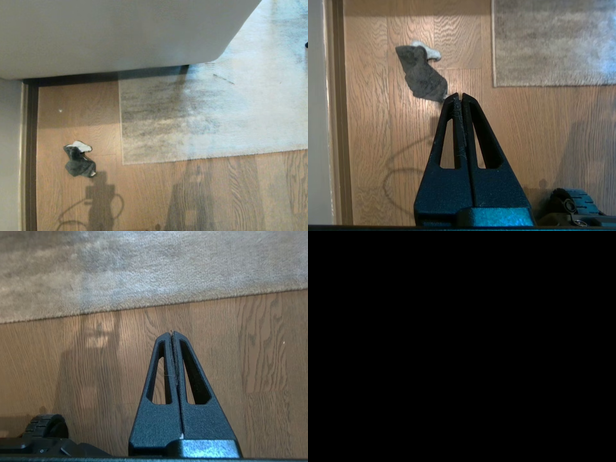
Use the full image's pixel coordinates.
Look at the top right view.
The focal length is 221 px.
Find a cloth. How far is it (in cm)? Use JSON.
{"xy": [422, 74], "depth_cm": 52.5}
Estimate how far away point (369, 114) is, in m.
0.60
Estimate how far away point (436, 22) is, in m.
0.59
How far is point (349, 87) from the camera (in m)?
0.60
